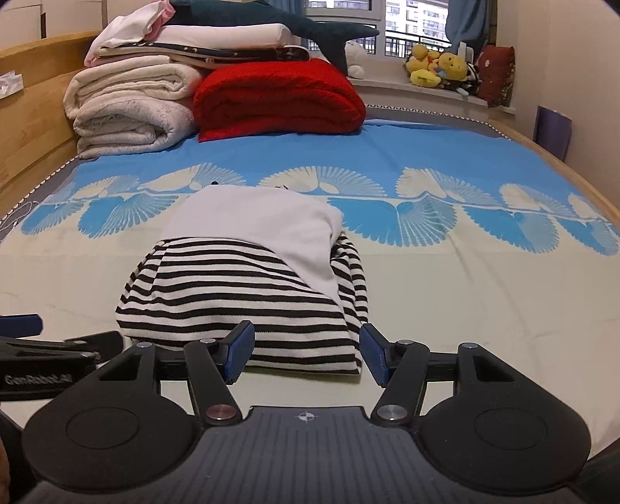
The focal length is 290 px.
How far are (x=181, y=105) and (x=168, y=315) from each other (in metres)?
0.871

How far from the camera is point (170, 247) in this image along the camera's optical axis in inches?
12.81

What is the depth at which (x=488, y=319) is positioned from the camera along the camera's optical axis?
1.063 feet

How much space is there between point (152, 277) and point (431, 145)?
0.896 m

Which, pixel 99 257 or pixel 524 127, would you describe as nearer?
pixel 99 257

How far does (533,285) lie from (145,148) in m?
1.147

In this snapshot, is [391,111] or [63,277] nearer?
[63,277]

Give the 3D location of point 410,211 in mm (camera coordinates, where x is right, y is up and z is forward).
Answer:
(199, 95, 531)

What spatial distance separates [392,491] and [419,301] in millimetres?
346

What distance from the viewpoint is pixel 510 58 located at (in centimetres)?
93.7

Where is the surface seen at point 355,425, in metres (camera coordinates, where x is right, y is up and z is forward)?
(0.010, -0.034, 0.053)

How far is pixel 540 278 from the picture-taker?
0.378m

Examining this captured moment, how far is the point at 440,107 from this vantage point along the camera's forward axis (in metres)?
1.237

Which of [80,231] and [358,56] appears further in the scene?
[358,56]

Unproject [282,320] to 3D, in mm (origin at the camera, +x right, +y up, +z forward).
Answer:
(-25, -59, 278)

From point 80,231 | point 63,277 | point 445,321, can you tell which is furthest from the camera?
point 80,231

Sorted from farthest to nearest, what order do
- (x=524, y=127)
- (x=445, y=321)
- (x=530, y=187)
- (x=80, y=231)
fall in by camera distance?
(x=524, y=127) → (x=530, y=187) → (x=80, y=231) → (x=445, y=321)

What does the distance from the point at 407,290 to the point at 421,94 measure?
1289mm

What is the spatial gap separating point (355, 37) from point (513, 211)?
79.1 centimetres

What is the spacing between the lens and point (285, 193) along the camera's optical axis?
1.372 feet

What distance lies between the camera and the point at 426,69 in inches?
47.05

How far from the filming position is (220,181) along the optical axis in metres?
0.634

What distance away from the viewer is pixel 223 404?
6.0 centimetres
